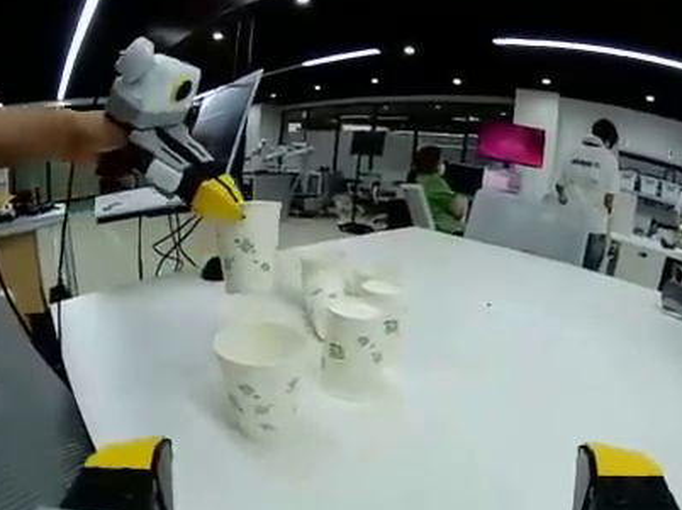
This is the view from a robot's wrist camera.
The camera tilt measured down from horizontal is 15°.
